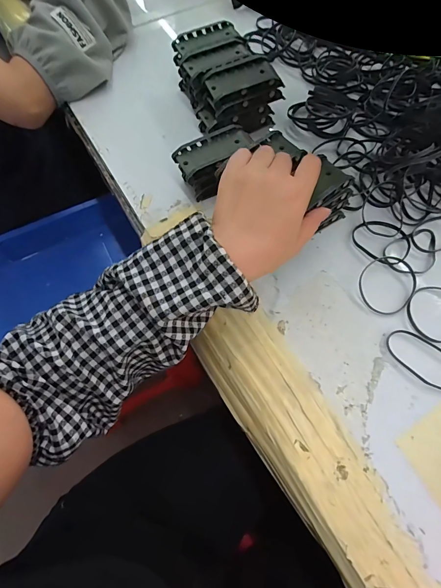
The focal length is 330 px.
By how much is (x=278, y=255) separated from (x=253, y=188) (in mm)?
56

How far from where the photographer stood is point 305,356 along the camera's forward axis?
317 millimetres

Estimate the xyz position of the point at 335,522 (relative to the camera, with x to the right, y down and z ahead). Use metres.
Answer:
(0.092, 0.182, 0.260)

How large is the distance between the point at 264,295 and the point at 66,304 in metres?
0.190

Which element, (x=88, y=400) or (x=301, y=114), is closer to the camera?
(x=88, y=400)

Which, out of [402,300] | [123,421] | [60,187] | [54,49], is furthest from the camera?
[123,421]

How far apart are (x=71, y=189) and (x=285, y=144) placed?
1.856ft

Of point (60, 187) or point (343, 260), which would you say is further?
point (60, 187)

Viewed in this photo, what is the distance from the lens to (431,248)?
0.363 m

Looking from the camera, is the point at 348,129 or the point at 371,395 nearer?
the point at 371,395

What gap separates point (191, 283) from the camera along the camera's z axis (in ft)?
0.785

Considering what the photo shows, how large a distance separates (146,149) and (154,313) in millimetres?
296

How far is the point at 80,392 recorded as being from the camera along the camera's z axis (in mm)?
272

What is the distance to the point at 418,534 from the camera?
0.840ft

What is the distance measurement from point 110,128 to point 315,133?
28.6cm

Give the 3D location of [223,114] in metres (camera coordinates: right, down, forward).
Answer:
(0.003, -0.223, 0.406)

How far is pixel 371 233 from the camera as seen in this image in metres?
0.374

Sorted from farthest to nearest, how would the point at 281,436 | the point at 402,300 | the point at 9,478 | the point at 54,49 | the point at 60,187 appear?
the point at 60,187 > the point at 54,49 > the point at 402,300 > the point at 281,436 > the point at 9,478

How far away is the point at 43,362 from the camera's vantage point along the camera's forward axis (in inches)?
10.11

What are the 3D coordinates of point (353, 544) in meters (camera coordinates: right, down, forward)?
(0.103, 0.195, 0.254)

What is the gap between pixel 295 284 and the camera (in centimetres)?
35.1

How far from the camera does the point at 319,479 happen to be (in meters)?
0.272

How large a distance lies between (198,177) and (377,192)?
0.217m
